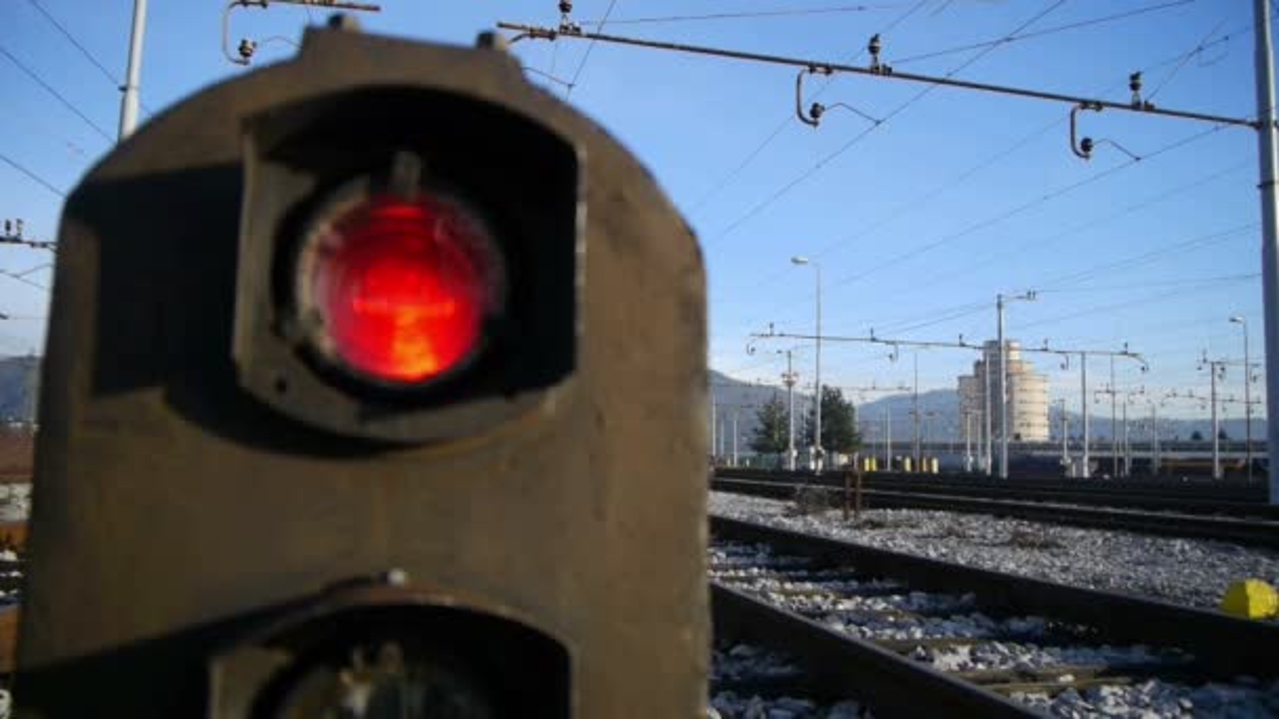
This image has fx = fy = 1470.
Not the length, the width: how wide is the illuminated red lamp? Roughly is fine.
Approximately 140 mm.
